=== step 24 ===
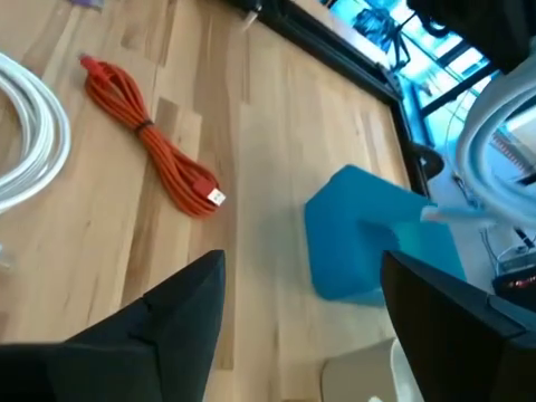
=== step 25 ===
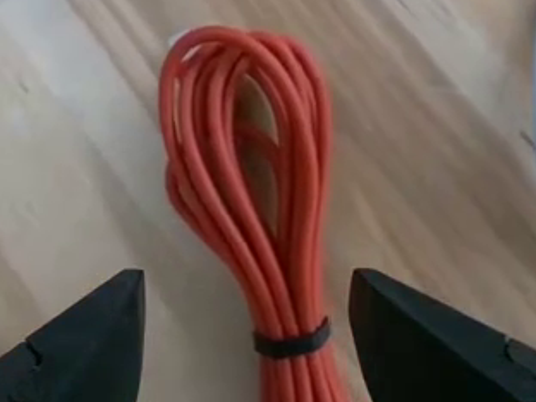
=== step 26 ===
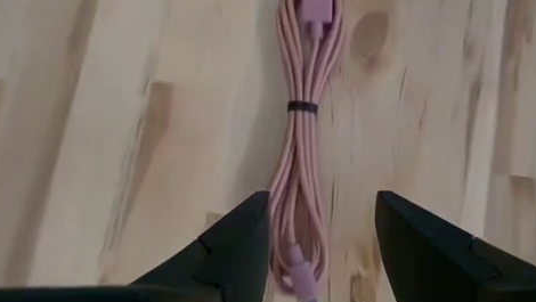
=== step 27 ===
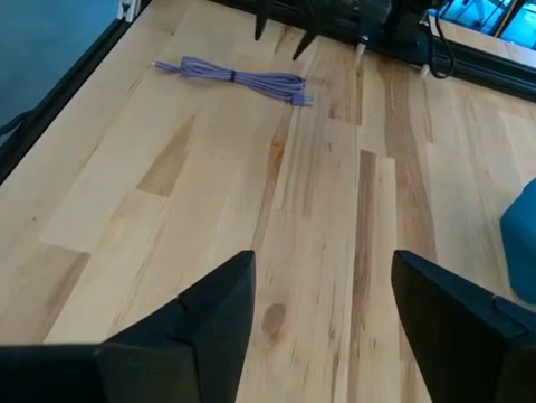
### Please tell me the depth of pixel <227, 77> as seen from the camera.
440 millimeters

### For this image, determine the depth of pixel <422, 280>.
83 millimeters

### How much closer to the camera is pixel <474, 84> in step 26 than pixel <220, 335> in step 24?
98 millimeters

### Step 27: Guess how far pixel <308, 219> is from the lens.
350 millimeters

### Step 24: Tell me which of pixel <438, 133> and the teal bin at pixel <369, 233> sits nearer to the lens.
the teal bin at pixel <369, 233>

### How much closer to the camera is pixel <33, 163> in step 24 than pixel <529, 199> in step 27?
124 millimeters

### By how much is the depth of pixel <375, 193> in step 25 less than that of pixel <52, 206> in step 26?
67 millimeters

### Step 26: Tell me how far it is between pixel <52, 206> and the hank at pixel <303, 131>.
137 millimeters

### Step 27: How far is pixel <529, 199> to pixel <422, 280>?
355 millimeters

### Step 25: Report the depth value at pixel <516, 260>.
133 millimeters

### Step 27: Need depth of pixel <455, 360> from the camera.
70 millimeters

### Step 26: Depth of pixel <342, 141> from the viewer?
178 millimeters

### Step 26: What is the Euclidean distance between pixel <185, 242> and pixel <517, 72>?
180 millimeters

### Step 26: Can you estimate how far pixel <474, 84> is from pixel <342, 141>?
69 millimeters

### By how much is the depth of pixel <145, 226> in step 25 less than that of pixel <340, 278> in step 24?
179 millimeters

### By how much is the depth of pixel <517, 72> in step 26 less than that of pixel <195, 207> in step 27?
169 millimeters

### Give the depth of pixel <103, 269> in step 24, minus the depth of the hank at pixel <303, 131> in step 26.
62 millimeters

